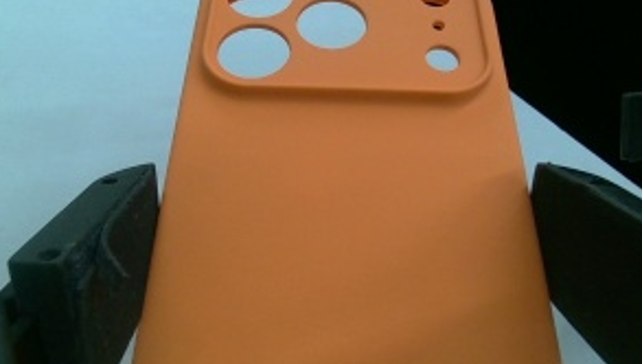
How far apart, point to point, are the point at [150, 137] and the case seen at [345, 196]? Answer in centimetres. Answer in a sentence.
The 3D distance between the point at [150, 137] and the case seen at [345, 196] comes to 15.1 cm.
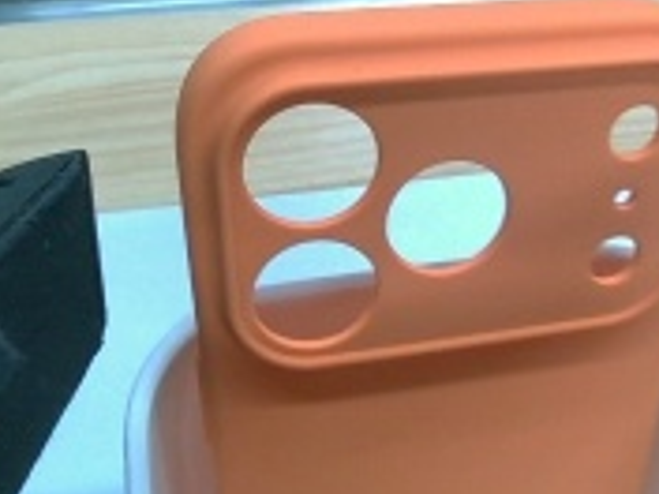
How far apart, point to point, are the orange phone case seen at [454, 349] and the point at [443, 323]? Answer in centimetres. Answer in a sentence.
The 3D distance between the orange phone case seen at [454, 349] and the point at [443, 323] comes to 0.7 cm.
